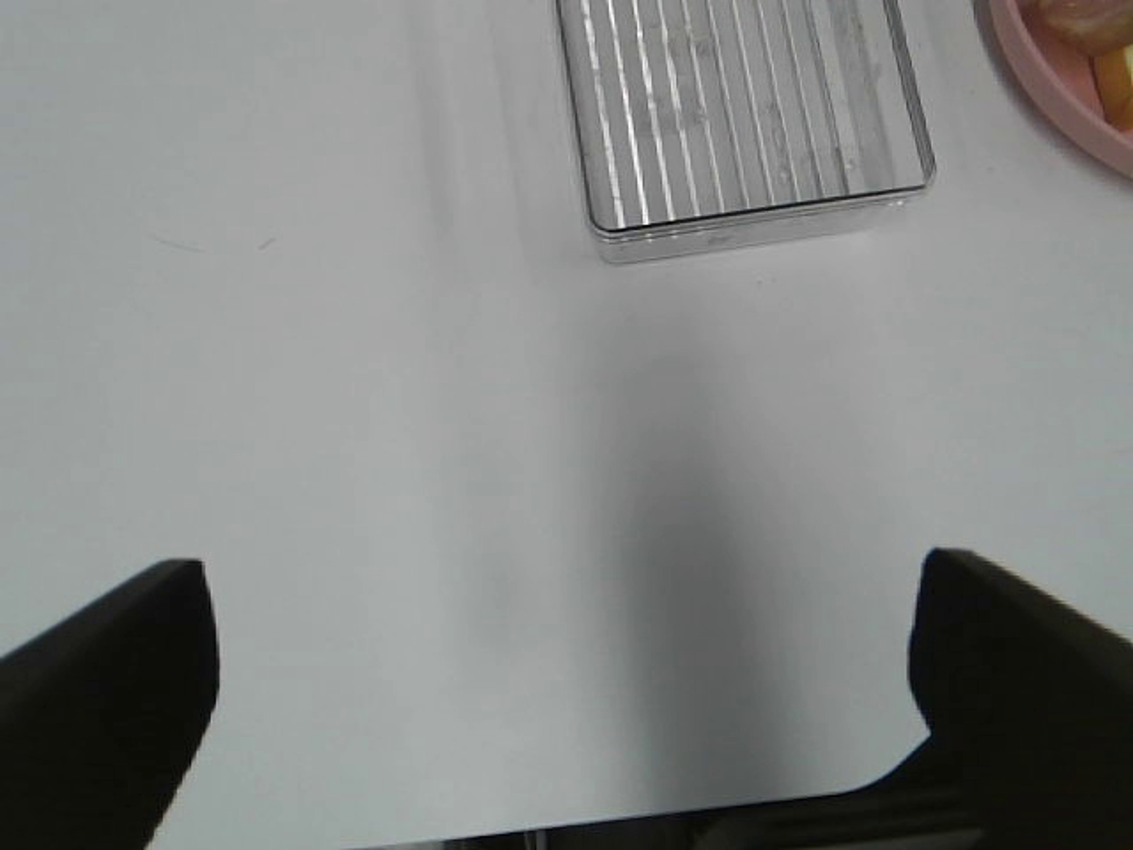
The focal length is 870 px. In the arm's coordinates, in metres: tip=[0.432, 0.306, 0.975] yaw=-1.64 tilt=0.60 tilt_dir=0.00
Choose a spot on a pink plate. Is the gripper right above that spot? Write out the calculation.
Pink plate: pixel (1063, 73)
Where the gripper would land: (578, 601)
Offset right in the image ≈ 0.213 m
Offset up in the image ≈ 0.228 m
Image right, in the arm's axes = (cos(yaw), sin(yaw)) = (cos(-1.64), sin(-1.64)) = (-0.069, -0.998)
Image up, in the arm's axes = (-sin(yaw), cos(yaw)) = (0.998, -0.069)
Move = offset right * image right + offset up * image up = 0.213 * (-0.069, -0.998) + 0.228 * (0.998, -0.069) = (0.213, -0.228) m
Goal = tip + move = (0.432, 0.306) + (0.213, -0.228) = (0.645, 0.078) m
Distance to move = sqrt(0.213^2 + (-0.228)^2) = 0.312 m
Lined up (within 0.02 m)? 0.312 >= 0.02, so no
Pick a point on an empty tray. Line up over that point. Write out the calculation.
Empty tray: pixel (746, 124)
Where the gripper would land: (578, 601)
Offset right in the image ≈ 0.076 m
Offset up in the image ≈ 0.211 m
Image right, in the arm's axes = (cos(yaw), sin(yaw)) = (cos(-1.64), sin(-1.64)) = (-0.069, -0.998)
Image up, in the arm's axes = (-sin(yaw), cos(yaw)) = (0.998, -0.069)
Move = offset right * image right + offset up * image up = 0.076 * (-0.069, -0.998) + 0.211 * (0.998, -0.069) = (0.205, -0.090) m
Goal = tip + move = (0.432, 0.306) + (0.205, -0.090) = (0.637, 0.216) m
Distance to move = sqrt(0.205^2 + (-0.090)^2) = 0.224 m
Lined up to begin with (within 0.02 m)? 0.224 >= 0.02, so no
